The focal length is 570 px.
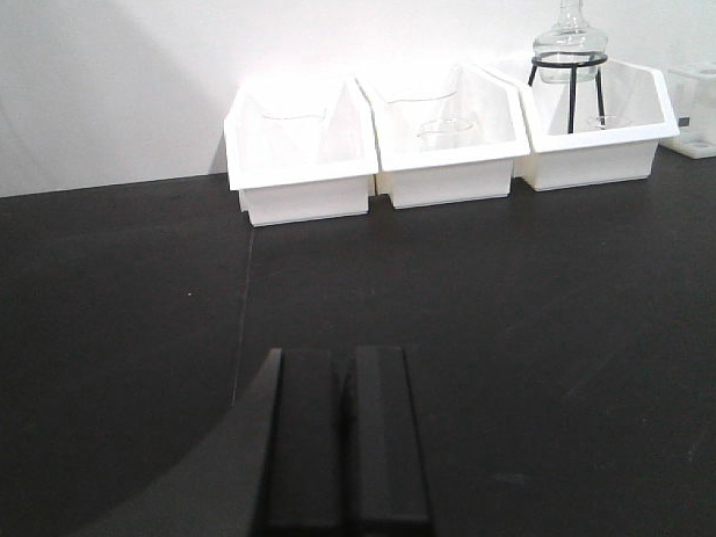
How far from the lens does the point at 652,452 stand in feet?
1.04

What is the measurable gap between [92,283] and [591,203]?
0.51 metres

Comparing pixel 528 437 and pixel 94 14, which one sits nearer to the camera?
pixel 528 437

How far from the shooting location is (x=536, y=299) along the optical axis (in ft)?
1.50

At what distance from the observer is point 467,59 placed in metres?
0.76

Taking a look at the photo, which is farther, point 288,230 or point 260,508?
point 288,230

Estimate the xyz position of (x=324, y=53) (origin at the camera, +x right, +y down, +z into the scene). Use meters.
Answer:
(-0.044, -0.280, 0.733)

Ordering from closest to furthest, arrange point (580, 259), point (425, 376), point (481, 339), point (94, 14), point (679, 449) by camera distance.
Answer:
point (679, 449) < point (425, 376) < point (481, 339) < point (580, 259) < point (94, 14)

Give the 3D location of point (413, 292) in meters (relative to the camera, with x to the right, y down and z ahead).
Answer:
(0.046, 0.020, 0.479)

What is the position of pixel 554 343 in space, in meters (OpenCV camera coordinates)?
(0.136, 0.052, 0.405)

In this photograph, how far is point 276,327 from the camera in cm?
44.7

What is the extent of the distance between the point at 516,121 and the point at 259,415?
0.58m

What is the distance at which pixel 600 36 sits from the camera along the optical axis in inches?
24.43

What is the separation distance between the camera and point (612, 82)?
712 mm

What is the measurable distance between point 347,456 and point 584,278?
17.07 inches

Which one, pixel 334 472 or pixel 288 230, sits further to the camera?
pixel 288 230

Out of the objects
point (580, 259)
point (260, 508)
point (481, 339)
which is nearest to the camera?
point (260, 508)

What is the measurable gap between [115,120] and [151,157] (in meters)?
0.07

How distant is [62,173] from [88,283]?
315mm

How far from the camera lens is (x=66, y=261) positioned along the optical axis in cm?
57.9

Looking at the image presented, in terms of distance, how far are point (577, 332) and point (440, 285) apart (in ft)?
0.38

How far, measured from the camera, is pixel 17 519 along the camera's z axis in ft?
1.00

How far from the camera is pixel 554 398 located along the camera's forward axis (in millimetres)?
358
